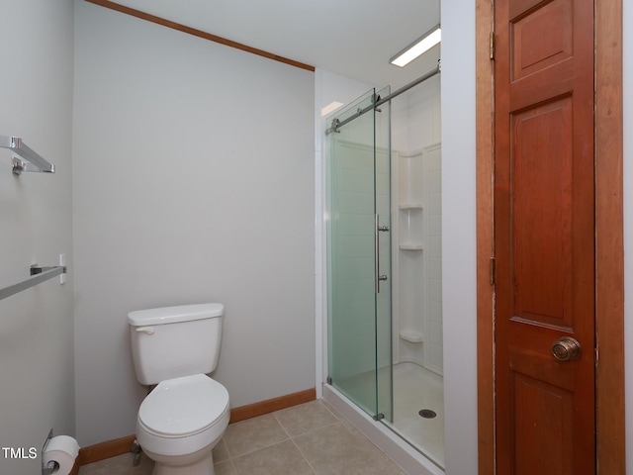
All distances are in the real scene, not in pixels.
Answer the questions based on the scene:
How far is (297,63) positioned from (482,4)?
1.44 metres

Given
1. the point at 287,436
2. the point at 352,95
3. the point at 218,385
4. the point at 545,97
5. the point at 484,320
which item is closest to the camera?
the point at 545,97

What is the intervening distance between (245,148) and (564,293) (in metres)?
1.86

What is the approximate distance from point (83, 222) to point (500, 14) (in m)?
2.10

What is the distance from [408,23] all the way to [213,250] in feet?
5.97

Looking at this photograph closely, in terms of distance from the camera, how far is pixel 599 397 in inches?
35.4

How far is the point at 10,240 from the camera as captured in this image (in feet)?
3.24

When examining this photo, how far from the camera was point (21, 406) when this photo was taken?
3.34 feet

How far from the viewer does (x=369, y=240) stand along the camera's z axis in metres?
2.06

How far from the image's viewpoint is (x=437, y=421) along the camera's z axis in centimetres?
205

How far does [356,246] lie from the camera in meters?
2.19

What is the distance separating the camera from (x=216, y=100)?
2.06 meters

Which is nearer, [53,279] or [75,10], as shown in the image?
[53,279]

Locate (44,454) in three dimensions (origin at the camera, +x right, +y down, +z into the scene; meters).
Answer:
(-0.91, 0.73, 1.08)

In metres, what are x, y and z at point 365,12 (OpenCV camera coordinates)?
(0.28, -1.27, 1.82)

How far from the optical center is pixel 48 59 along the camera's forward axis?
133 centimetres

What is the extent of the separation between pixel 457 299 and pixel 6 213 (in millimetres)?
1572

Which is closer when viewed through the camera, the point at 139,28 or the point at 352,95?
the point at 139,28

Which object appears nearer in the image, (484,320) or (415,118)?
(484,320)

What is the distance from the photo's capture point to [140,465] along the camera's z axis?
5.66ft

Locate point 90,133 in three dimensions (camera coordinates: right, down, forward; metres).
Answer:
(-1.22, -0.56, 1.73)

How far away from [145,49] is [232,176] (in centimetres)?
85

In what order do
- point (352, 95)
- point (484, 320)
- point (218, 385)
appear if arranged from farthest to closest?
point (352, 95) → point (218, 385) → point (484, 320)
